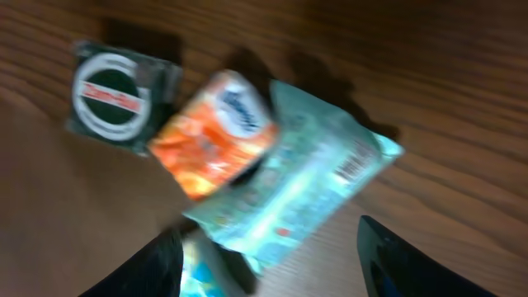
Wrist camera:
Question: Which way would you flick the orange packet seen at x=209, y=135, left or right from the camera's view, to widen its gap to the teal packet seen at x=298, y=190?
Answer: left

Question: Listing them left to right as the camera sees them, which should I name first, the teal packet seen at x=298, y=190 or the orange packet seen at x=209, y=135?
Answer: the orange packet

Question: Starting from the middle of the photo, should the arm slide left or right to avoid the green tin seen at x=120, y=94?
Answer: right

